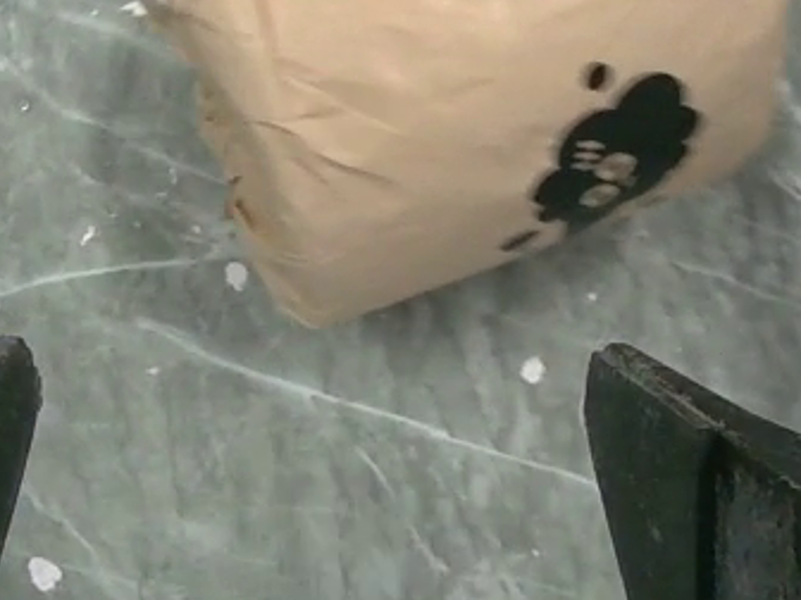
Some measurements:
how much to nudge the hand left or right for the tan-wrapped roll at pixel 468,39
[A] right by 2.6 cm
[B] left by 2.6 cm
[A]
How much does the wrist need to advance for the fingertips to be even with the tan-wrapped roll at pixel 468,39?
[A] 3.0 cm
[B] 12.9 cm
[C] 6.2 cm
[C]
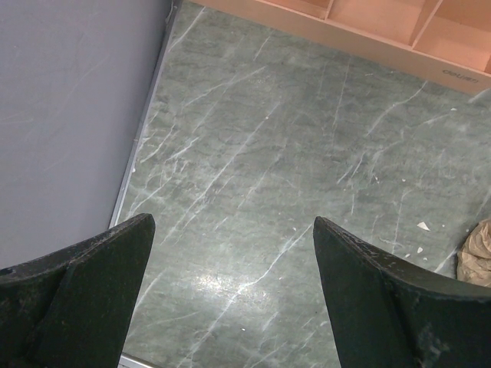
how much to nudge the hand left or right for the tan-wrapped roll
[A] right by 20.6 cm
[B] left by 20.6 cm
[A]
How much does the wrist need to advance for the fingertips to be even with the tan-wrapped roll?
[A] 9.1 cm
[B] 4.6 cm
[B]
